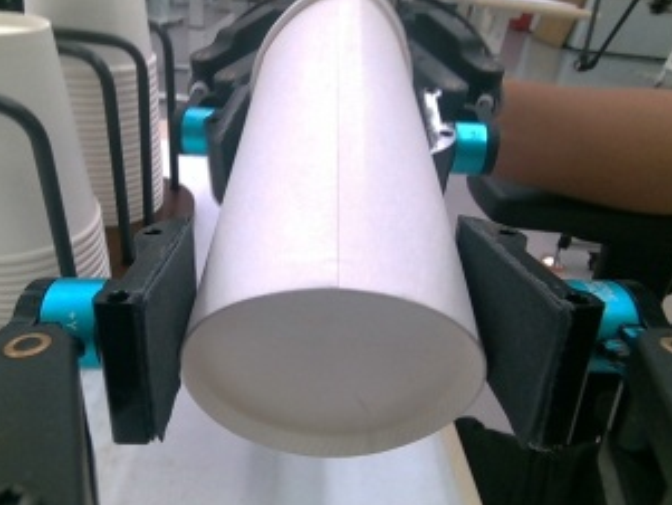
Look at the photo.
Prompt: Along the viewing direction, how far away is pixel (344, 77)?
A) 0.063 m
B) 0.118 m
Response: B

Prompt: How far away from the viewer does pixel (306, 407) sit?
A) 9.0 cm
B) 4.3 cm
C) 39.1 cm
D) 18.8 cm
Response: A

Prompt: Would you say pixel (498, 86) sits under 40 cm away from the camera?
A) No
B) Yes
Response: B

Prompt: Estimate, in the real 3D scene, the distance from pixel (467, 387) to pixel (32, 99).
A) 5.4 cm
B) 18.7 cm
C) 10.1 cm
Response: B

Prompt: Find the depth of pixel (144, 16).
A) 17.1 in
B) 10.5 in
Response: B

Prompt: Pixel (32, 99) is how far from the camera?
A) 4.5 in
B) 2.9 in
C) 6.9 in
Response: C

